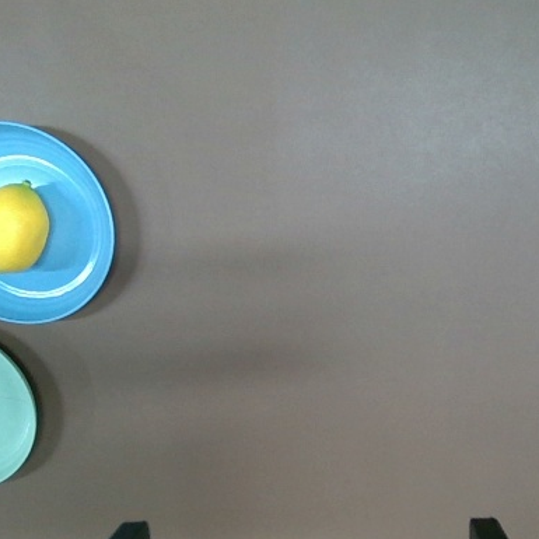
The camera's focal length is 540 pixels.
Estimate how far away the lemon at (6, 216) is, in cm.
49.6
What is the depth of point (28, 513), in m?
0.640
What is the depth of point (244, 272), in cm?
56.6
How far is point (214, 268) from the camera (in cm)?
56.6
